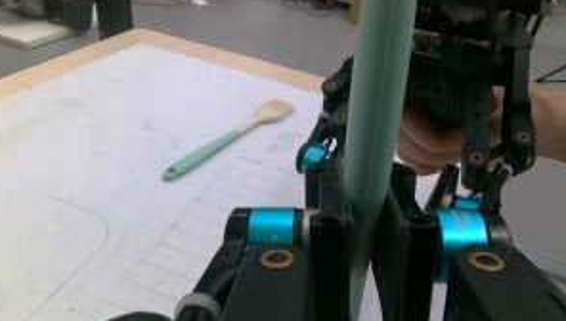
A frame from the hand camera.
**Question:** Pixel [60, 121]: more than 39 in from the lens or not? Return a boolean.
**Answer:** False

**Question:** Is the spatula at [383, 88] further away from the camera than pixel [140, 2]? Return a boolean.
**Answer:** False

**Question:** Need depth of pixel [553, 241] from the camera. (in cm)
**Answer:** The depth is 136.3 cm.

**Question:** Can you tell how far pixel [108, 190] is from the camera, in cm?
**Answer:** Maybe 36.9 cm.

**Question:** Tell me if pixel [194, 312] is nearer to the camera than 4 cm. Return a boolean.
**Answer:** False

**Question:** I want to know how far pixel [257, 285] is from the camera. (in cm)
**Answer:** That's 6.4 cm.

